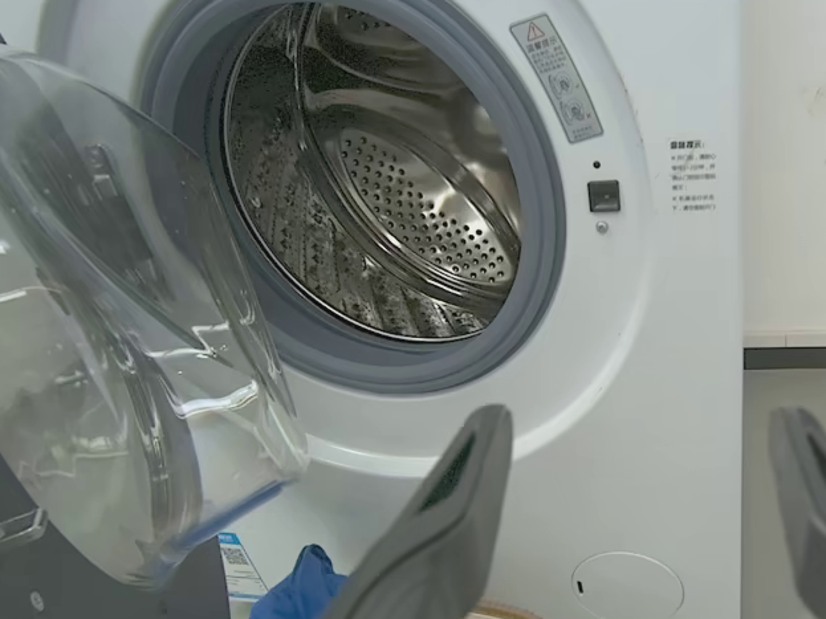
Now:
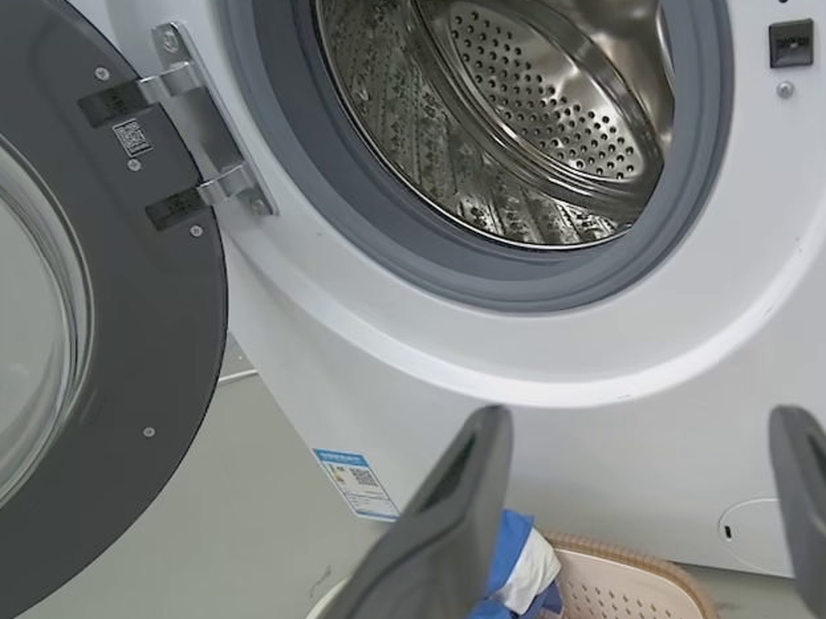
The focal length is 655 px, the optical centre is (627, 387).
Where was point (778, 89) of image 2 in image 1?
[597, 226]
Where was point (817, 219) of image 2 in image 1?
[631, 321]
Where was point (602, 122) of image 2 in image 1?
[476, 234]
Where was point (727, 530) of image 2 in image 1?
[579, 586]
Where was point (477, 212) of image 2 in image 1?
[359, 308]
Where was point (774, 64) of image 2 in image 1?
[593, 208]
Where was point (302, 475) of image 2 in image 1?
hidden
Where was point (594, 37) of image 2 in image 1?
[468, 166]
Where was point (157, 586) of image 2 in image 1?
out of view
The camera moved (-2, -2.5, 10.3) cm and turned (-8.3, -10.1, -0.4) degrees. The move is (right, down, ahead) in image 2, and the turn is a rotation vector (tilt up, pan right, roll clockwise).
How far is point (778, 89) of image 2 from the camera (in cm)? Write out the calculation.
In image 1: (597, 226)
Lens distortion: small
Corrected for the turn = (597, 226) rotated by (8.3, 10.1, 0.4) degrees = (716, 119)
Disparity in x = 716 - 778 = -62 px
Pixels from centre = 716 - 627 = 89 px
Depth = (focal length * move right - pixels from centre * move ahead) / disparity = (655 * (-2) - 89 * 10.3) / (-62) = (-1310 - 916.7) / (-62) = -2226.7 / (-62) = 35.9 cm
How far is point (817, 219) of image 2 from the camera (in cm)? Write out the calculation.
In image 1: (631, 321)
Lens distortion: small
Corrected for the turn = (631, 321) rotated by (8.3, 10.1, 0.4) degrees = (750, 221)
Disparity in x = 750 - 817 = -67 px
Pixels from centre = 750 - 627 = 123 px
Depth = (focal length * move right - pixels from centre * move ahead) / disparity = (655 * (-2) - 123 * 10.3) / (-67) = (-1310 - 1266.9) / (-67) = -2576.9 / (-67) = 38.5 cm
